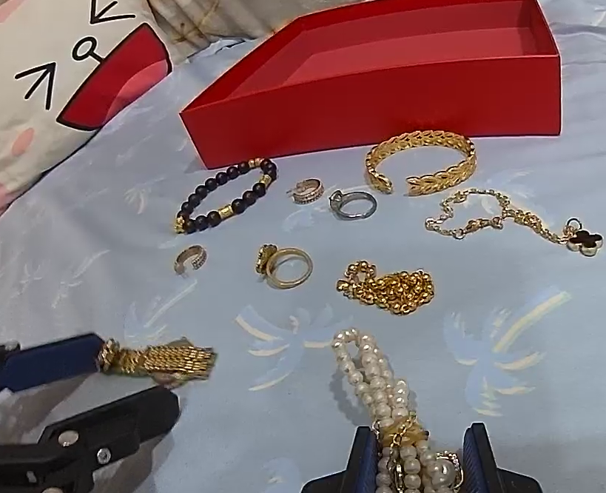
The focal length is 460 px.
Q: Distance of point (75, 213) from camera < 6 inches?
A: No.
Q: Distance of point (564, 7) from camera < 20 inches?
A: Yes.
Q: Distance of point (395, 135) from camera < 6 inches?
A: No.
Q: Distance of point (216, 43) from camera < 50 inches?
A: Yes.
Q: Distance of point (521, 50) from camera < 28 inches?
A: Yes.
